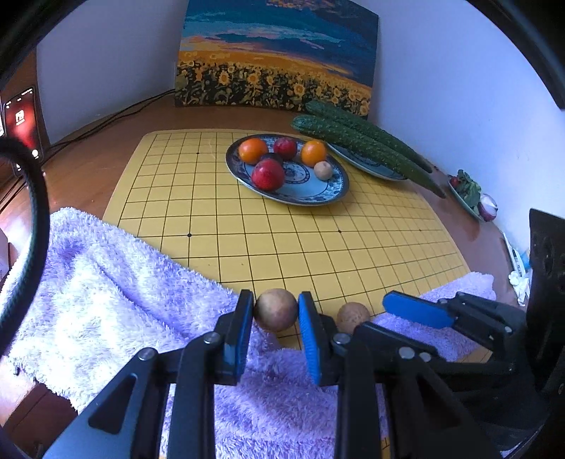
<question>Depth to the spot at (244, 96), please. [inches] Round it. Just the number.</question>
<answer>15</answer>
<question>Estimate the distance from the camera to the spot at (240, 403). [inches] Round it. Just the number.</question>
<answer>3</answer>
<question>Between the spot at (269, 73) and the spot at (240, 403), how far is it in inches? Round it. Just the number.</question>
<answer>21</answer>
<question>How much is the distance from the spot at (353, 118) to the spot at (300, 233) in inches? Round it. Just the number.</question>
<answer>11</answer>
